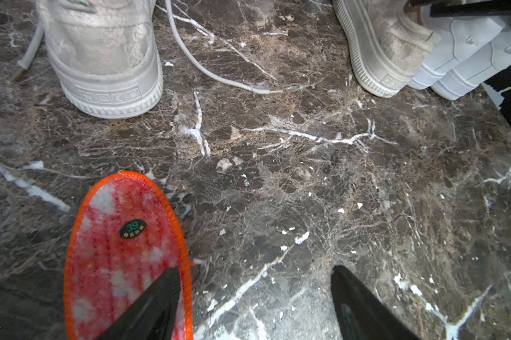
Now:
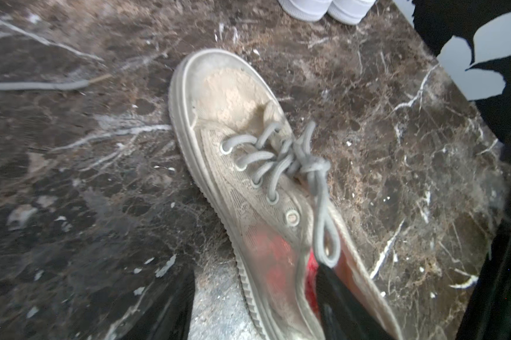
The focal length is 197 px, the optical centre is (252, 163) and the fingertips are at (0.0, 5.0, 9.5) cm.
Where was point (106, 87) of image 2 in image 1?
[277, 98]
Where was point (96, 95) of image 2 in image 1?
[270, 101]
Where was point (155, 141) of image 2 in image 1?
[302, 144]
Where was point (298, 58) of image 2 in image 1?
[404, 114]
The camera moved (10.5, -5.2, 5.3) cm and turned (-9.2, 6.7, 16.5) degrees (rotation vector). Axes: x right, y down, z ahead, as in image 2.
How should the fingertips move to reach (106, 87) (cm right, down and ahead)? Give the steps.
In image 1: (277, 98)
Lens distortion: small
With the camera's turn undone = (277, 98) rotated by (9.2, -6.7, -16.5) degrees = (230, 60)
Shift in x = 230 − 106 = 124 px
Pixels from centre = 230 − 252 = -22 px
Depth = (focal length × move right − pixels from centre × move ahead) ÷ shift = (197 × 10.5 − (-22) × 5.3) ÷ 124 = (2068.5 − (-116.6)) ÷ 124 = 2185.1 ÷ 124 = 17.6 cm
Right of the camera ≈ -13.0 cm
Down from the camera ≈ -6.4 cm
Offset = (right, down, depth) − fingertips = (-13.0, -6.4, 17.6) − (0.0, 5.0, 9.5) = (-13.0, -11.4, 8.1) cm
Between the fingers? no
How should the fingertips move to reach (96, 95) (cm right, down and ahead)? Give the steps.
In image 1: (270, 101)
Lens distortion: small
With the camera's turn undone = (270, 101) rotated by (9.2, -6.7, -16.5) degrees = (223, 65)
Shift in x = 223 − 96 = 127 px
Pixels from centre = 223 − 252 = -29 px
Depth = (focal length × move right − pixels from centre × move ahead) ÷ shift = (197 × 10.5 − (-29) × 5.3) ÷ 127 = (2068.5 − (-153.7)) ÷ 127 = 2222.2 ÷ 127 = 17.5 cm
Right of the camera ≈ -13.9 cm
Down from the camera ≈ -5.7 cm
Offset = (right, down, depth) − fingertips = (-13.9, -5.7, 17.5) − (0.0, 5.0, 9.5) = (-13.9, -10.7, 8.0) cm
Between the fingers? no
